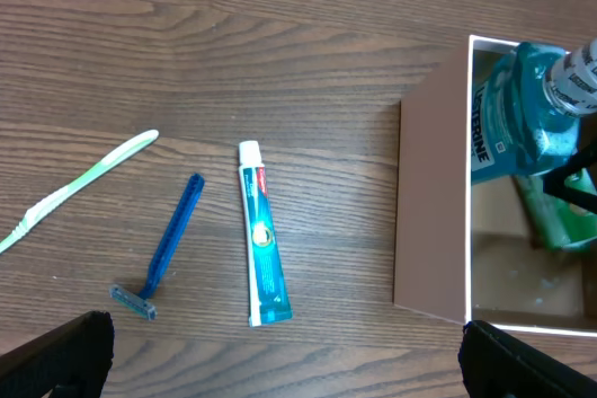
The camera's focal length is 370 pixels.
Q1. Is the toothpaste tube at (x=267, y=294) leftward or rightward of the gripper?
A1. left

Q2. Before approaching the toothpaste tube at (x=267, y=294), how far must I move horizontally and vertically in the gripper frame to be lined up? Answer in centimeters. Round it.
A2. left by 1 cm; down by 12 cm

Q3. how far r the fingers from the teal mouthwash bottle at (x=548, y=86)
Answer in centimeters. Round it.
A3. 19 cm

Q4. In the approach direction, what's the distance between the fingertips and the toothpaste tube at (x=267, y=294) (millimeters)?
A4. 153 mm

